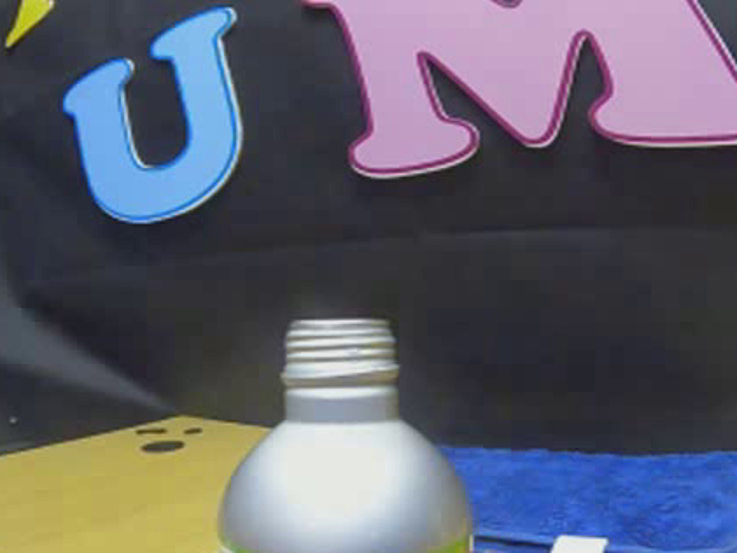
Judging from the image, how far is the point at (263, 319) from the point at (428, 147) in millimeters?
279 mm.
Find the distance between the point at (322, 434) and the point at (618, 149). Measure in millimeters.
396 mm.
What's the z-distance of the point at (428, 147) from the camera in millimeters?
467 mm.
How far away does the point at (128, 102) sit from the point where this was shot in millimeters?
606 mm.
